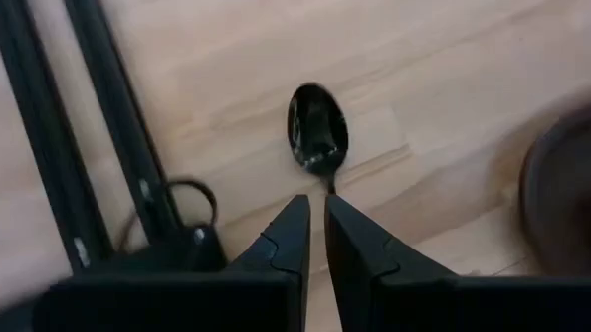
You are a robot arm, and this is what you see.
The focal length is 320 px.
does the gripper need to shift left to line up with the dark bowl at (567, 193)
no

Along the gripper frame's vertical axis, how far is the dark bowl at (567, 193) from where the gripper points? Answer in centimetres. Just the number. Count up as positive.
-4.7

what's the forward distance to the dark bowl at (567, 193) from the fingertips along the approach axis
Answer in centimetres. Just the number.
10.8

